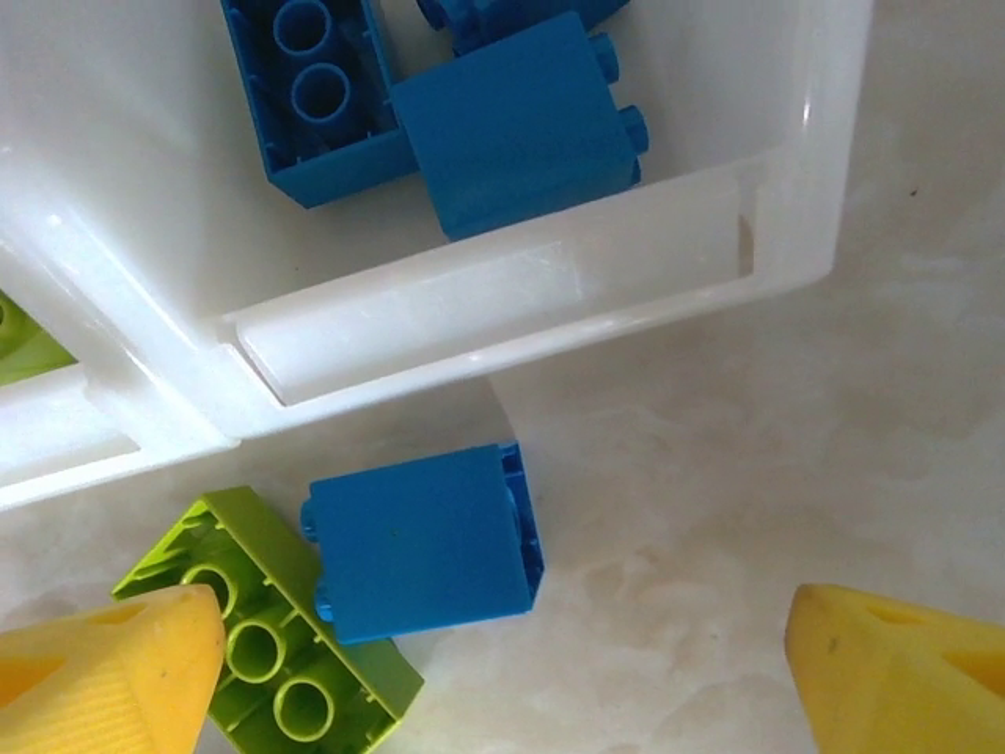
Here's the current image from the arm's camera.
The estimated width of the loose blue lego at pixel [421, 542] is 31 millimeters.
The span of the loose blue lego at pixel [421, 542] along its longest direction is 48 millimeters.
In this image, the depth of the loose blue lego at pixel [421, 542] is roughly 117 millimeters.
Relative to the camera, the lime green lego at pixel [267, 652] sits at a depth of 135 millimeters.
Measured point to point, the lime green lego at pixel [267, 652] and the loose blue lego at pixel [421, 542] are 50 millimeters apart.
